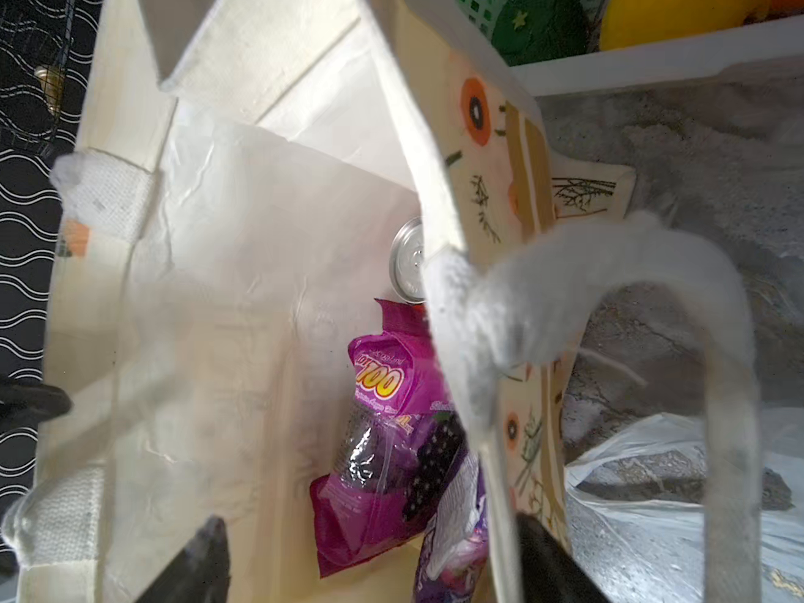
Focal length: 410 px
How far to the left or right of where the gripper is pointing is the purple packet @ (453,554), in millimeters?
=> right: 46 millimetres
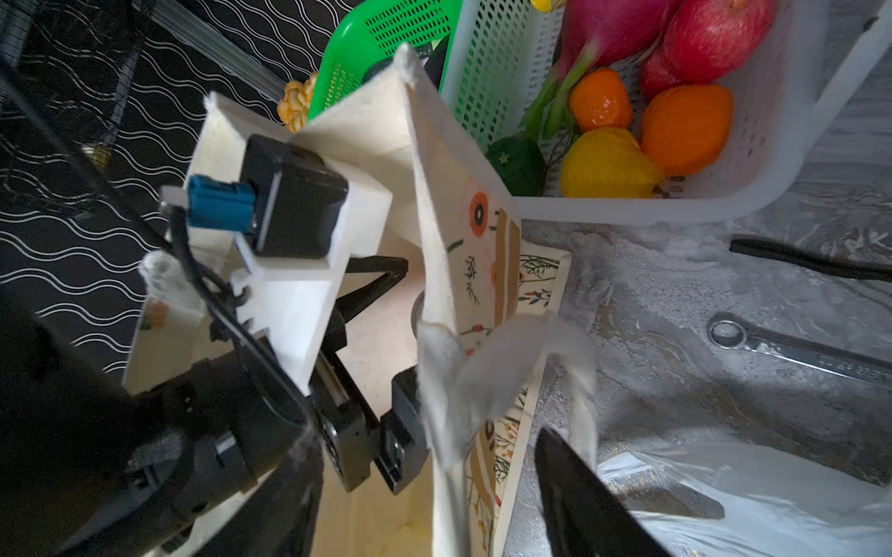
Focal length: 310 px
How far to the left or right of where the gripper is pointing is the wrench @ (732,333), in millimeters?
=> right: 243 millimetres
